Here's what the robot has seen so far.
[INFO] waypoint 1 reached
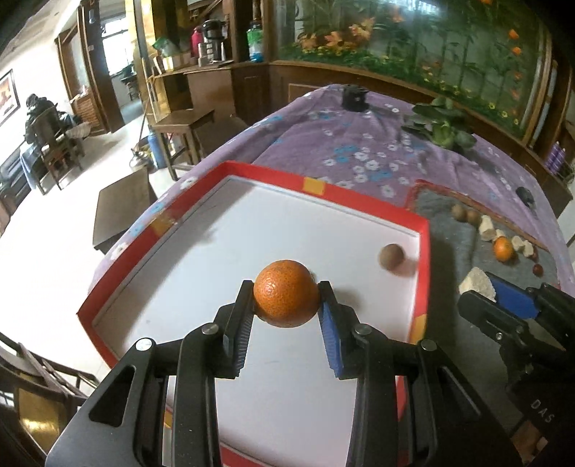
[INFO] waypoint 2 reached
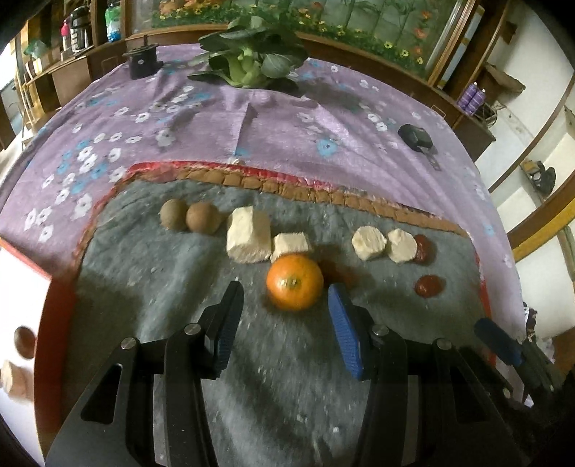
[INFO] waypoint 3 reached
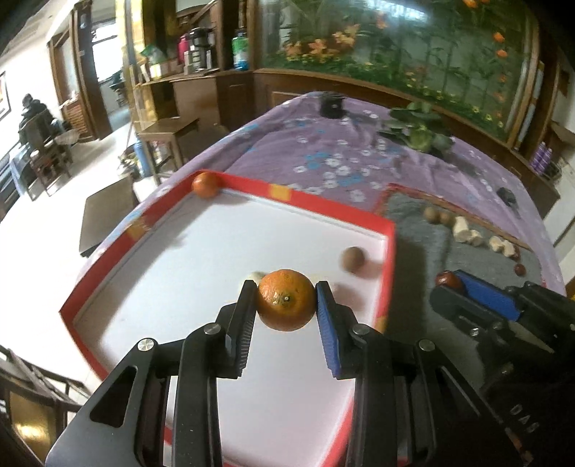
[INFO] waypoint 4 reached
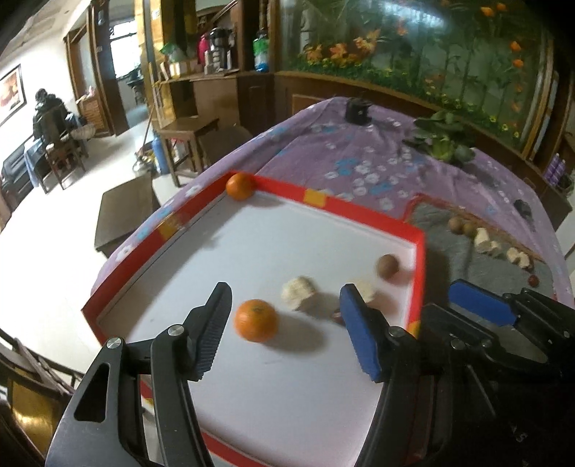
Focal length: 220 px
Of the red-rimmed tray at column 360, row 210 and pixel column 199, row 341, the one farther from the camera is the red-rimmed tray at column 360, row 210.
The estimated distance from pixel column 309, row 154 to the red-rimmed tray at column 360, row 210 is 18cm.
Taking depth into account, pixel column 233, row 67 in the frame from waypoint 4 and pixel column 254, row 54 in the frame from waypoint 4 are 25cm apart.
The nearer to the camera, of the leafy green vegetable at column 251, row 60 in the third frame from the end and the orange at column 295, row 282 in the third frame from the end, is the orange.
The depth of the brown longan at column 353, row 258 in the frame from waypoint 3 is 19cm.
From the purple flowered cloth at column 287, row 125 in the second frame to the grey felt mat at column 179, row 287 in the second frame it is 21cm.
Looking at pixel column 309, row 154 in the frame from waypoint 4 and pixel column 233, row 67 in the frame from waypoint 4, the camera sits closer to pixel column 309, row 154 in the frame from waypoint 4.
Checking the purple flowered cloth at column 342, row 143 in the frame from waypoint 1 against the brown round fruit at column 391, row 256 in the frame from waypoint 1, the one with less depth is the brown round fruit.
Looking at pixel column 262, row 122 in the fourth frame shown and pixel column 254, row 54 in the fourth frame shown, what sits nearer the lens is pixel column 254, row 54 in the fourth frame shown.
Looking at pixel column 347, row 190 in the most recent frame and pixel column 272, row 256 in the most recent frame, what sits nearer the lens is pixel column 272, row 256 in the most recent frame.
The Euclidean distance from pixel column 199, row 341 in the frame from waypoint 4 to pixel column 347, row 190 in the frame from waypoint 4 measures 29cm.
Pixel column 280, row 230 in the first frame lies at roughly 23cm from the camera.
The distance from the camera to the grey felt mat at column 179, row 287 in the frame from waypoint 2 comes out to 12cm.
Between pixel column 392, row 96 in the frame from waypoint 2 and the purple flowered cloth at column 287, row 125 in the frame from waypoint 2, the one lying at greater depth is pixel column 392, row 96 in the frame from waypoint 2.
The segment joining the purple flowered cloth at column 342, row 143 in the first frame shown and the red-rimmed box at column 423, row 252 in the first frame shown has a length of 25cm.
